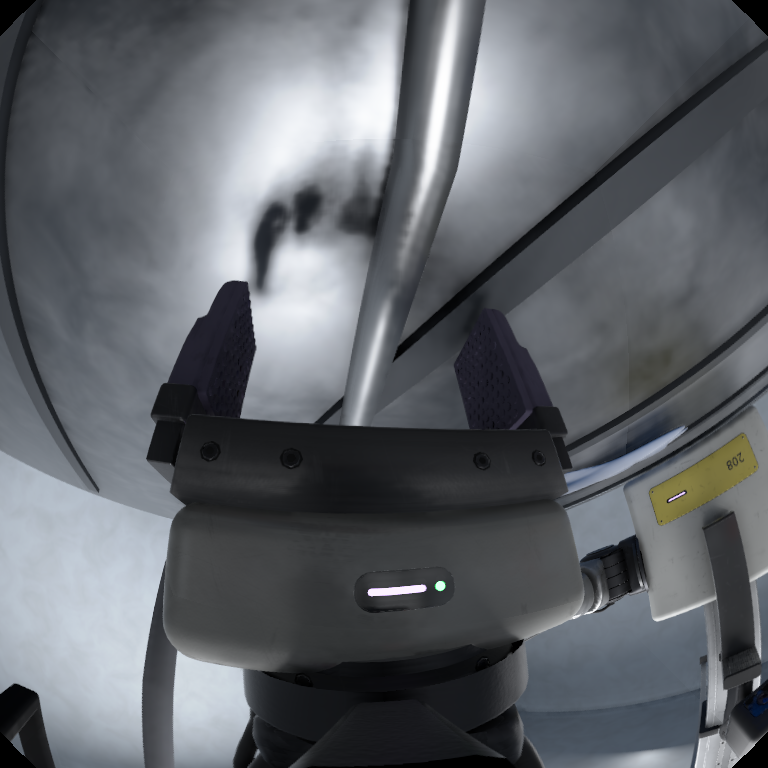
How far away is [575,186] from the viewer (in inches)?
3.76

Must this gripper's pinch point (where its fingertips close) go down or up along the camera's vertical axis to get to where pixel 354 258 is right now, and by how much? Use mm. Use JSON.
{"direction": "up", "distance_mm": 29}

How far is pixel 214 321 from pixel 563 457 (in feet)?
0.386

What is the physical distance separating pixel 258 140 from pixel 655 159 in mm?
159

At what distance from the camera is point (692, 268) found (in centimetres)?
12.1

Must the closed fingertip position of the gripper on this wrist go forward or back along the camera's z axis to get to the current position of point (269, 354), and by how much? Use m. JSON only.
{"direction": "forward", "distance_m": 0.038}

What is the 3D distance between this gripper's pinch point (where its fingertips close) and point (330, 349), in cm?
4.5

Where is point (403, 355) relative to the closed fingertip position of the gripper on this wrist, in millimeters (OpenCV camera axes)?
(18, 9, 36)

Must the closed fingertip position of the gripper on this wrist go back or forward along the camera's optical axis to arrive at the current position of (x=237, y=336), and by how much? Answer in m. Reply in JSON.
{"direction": "back", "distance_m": 0.030}

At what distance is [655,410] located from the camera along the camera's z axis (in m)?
0.279

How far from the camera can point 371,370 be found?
152 millimetres

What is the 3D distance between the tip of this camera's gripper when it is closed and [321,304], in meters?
0.029

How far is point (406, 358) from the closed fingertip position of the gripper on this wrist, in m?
0.044

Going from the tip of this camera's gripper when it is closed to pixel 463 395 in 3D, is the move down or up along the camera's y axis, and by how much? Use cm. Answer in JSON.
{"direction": "down", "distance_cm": 2.9}

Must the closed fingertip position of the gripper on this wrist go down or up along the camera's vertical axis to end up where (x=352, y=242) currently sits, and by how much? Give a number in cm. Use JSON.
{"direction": "up", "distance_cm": 3.4}

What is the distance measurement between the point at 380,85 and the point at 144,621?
392.8 cm

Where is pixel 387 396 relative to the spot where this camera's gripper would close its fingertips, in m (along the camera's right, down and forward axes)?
(0.010, 0.032, 0.065)

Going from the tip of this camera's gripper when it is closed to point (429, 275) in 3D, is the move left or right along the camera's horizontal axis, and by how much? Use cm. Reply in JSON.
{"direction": "right", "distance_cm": 2.9}

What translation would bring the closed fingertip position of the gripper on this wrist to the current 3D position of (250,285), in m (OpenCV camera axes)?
(-0.053, -0.021, 0.000)

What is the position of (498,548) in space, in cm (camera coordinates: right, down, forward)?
(2.4, 3.5, 5.6)
